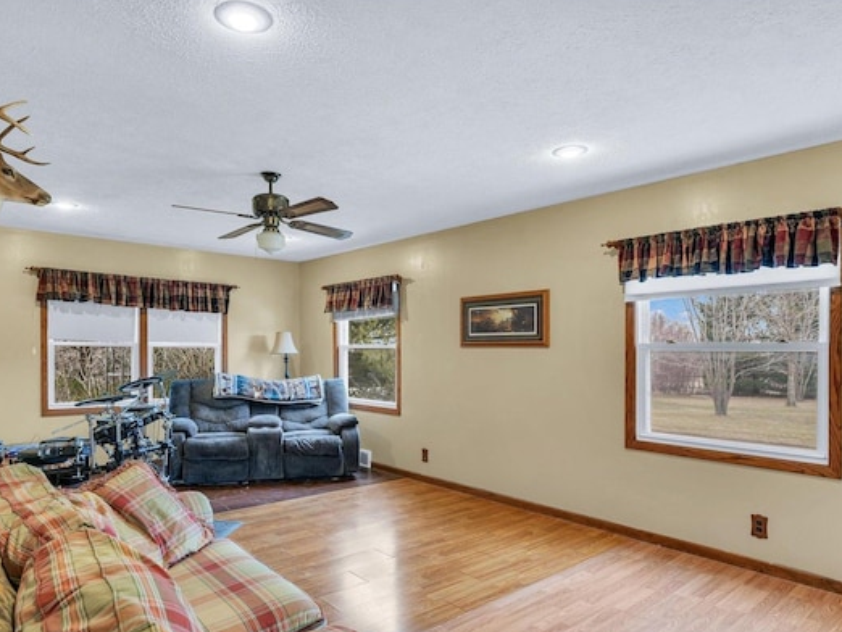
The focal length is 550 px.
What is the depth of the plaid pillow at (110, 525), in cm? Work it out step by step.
Opposite edges: (69, 490), (164, 566)
True size ≈ 44.3 cm
Size in the image = √((164 - 69)² + (566 - 490)²) = 122 px
Depth = focal length × true size / size in the image = 550 × 44.3 / 122 = 199.7 cm
